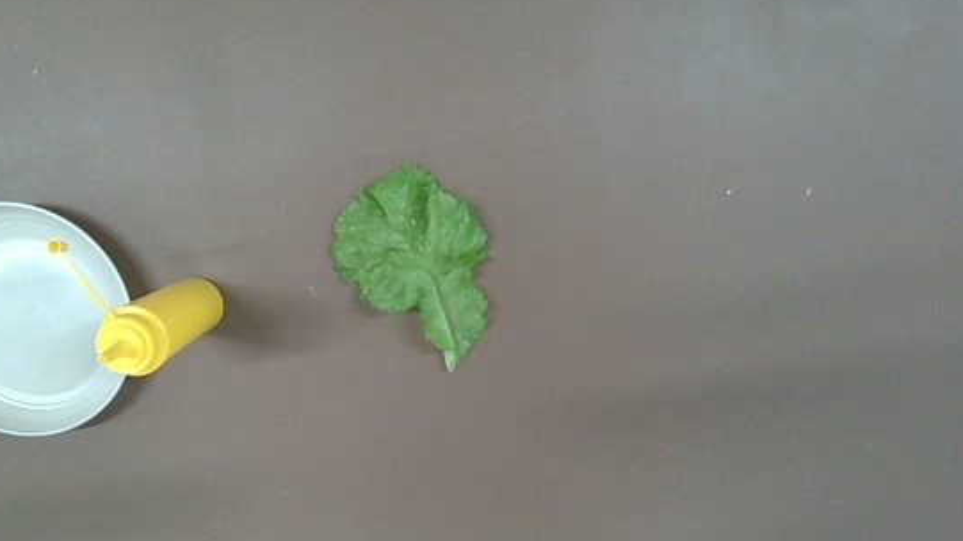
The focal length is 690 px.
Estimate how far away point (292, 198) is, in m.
0.57
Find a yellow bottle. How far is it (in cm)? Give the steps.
Position in the image: (143, 333)
Opposite edges: (138, 297), (178, 350)
Size in the image = √((178 − 138)² + (350 − 297)²) = 66 px
Physical size ≈ 4.4 cm
Distance = focal length × physical size ÷ size in the image = 690 × 4.4 ÷ 66 = 46.0 cm
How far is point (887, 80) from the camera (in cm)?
54.0
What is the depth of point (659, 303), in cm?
58.1
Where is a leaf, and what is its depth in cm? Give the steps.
Position in the image: (408, 244)
Opposite edges: (354, 200), (486, 310)
Size in the image = √((486 − 354)² + (310 − 200)²) = 172 px
Physical size ≈ 14.2 cm
Distance = focal length × physical size ÷ size in the image = 690 × 14.2 ÷ 172 = 57.0 cm
